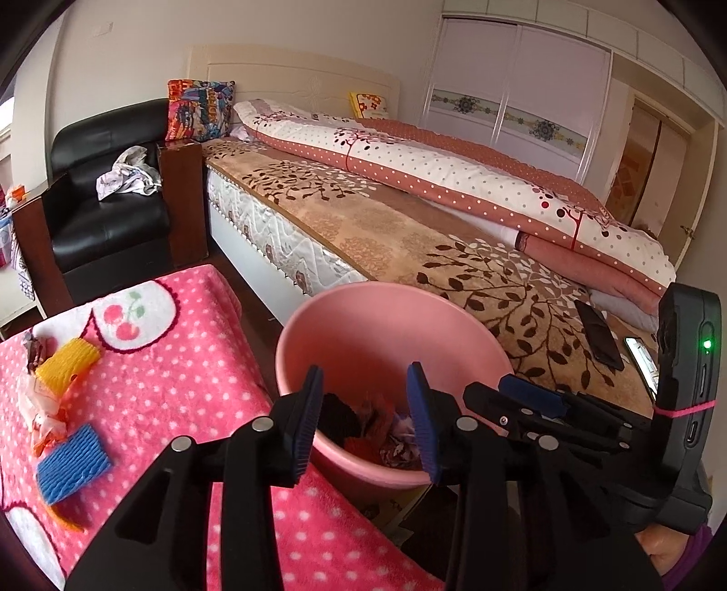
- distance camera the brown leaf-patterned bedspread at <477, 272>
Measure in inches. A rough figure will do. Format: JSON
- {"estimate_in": 16}
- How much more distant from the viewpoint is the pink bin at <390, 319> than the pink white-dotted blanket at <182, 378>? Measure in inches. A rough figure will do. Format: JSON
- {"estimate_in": 5}
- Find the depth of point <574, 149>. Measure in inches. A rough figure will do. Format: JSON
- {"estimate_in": 63}
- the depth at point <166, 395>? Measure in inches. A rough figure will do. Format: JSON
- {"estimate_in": 8}
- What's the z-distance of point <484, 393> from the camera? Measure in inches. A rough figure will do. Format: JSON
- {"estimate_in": 6}
